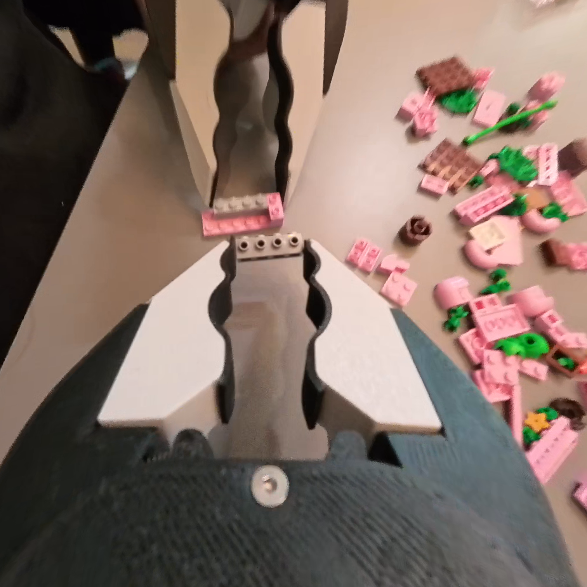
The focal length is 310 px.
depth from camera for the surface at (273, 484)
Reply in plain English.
About 55 mm from the camera.
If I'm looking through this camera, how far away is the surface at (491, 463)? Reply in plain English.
Looks like 62 mm.
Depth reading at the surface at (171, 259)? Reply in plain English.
Its depth is about 180 mm.
